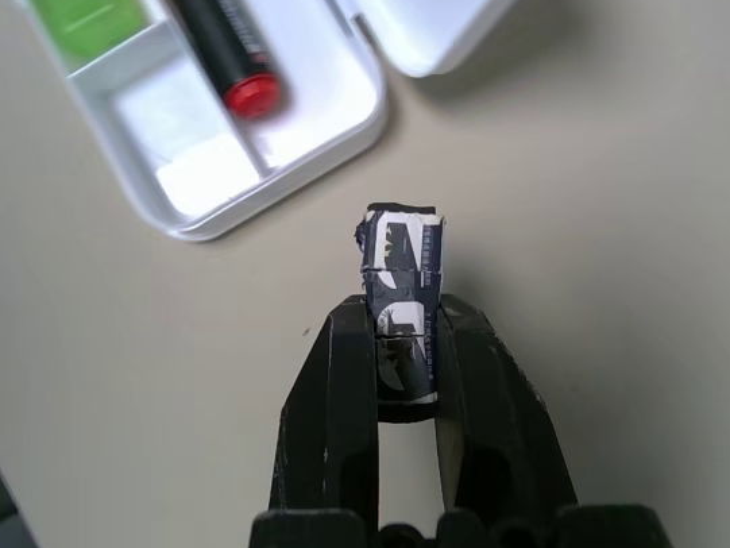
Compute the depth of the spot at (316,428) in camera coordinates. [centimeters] Approx. 8.4 cm.
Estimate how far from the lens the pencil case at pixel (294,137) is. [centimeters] Approx. 17.3 cm.
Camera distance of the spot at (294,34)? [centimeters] Approx. 17.5 cm.
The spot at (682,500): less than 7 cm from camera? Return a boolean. False
